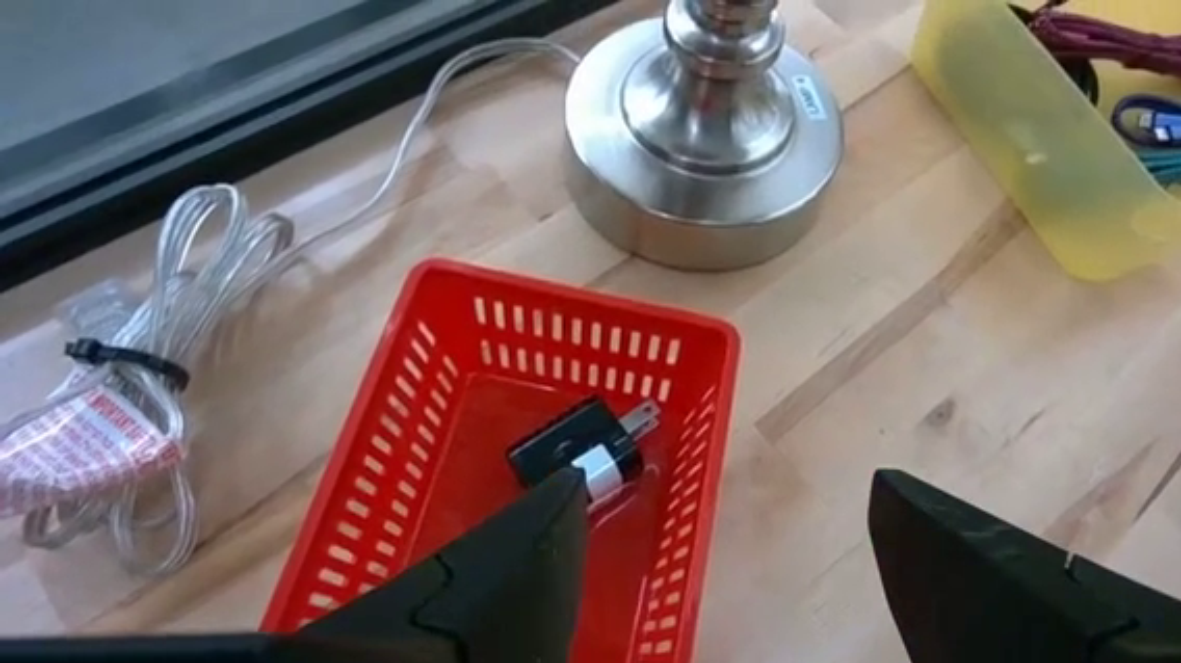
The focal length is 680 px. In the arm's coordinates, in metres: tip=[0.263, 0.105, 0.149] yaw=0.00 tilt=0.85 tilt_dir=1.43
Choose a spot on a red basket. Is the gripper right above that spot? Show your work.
Red basket: pixel (416, 499)
Going straight down, the gripper lands at: (647, 615)
Offset right in the image ≈ -0.079 m
Offset up in the image ≈ 0.038 m
Image right, in the arm's axes = (cos(yaw), sin(yaw)) = (cos(0.00), sin(0.00)) = (1.000, 0.000)
Image up, in the arm's axes = (-sin(yaw), cos(yaw)) = (0.000, 1.000)
Move = offset right · image right + offset up · image up = -0.079 · (1.000, 0.000) + 0.038 · (0.000, 1.000) = (-0.079, 0.038) m
Goal = tip + move = (0.263, 0.105) + (-0.079, 0.038) = (0.184, 0.143) m
Distance to move = √((-0.079)² + 0.038²) = 0.088 m
Lined up (within 0.02 m)? 0.088 ≥ 0.02, so no
